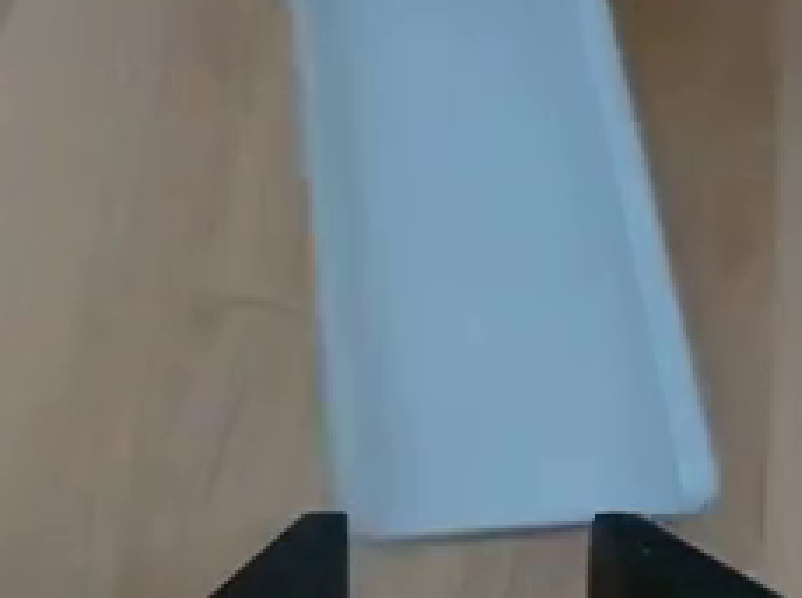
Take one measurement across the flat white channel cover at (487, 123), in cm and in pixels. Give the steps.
Real size ≈ 5.5 cm
Edges: (304, 139), (632, 111)
Size in pixels = sqrt((632 - 304)^2 + (139 - 111)^2) = 329 px
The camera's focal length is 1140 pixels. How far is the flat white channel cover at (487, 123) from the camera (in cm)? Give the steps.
Distance from the camera = focal length * real size / size in pixels = 1140 * 5.5 / 329 = 19.1 cm
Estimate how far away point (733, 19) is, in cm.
19.8
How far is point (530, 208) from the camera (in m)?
0.18
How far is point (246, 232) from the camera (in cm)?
17.6
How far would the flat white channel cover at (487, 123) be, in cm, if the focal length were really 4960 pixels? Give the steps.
Distance from the camera = focal length * real size / size in pixels = 4960 * 5.5 / 329 = 82.9 cm
